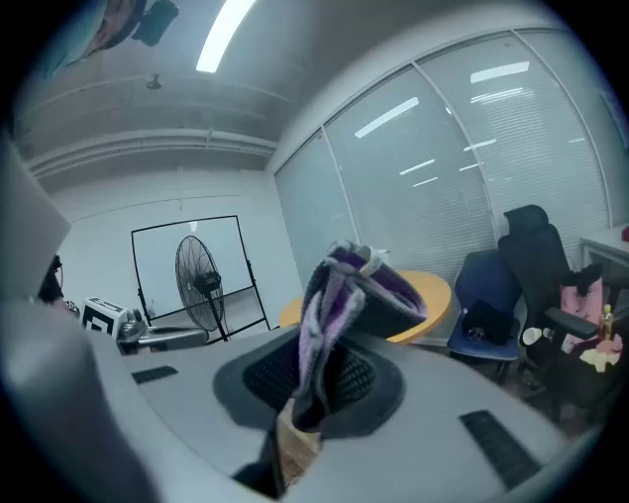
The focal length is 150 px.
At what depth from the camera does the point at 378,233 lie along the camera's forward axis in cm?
122.8

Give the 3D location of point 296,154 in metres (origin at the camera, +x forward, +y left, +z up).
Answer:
(1.760, 0.236, 1.269)

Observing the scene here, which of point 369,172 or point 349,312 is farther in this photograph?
point 369,172

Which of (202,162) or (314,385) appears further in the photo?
(202,162)

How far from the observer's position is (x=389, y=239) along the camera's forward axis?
1.166m

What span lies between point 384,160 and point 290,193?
1296 mm

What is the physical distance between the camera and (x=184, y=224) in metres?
1.320

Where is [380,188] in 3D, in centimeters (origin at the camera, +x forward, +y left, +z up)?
(113.2, -55.2, 52.6)

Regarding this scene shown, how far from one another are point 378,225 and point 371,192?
29.1 centimetres

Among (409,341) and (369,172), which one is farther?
(369,172)

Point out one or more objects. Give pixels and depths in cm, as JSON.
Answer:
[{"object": "table", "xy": [437, 290], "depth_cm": 60.1}]

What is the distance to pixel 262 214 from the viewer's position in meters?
2.095

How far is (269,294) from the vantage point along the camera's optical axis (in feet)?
6.299

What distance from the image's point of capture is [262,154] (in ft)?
6.784

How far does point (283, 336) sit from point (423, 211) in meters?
1.232

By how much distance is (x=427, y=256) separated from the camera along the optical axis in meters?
0.972

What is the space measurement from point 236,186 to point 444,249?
8.259ft

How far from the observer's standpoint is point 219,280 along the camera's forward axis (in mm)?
1156
